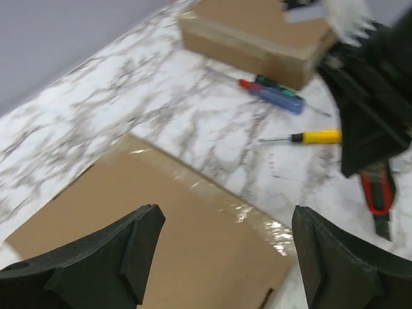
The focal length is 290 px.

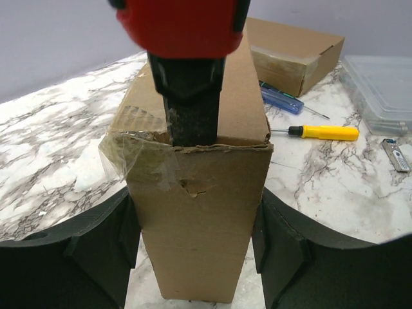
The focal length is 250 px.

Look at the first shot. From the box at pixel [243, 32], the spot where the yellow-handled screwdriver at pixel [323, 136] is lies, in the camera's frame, 11.6 cm right, 18.9 cm down and 7.0 cm back.
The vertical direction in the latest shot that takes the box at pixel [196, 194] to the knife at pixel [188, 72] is up.
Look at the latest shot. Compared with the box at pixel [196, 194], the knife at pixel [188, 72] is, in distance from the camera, closer.
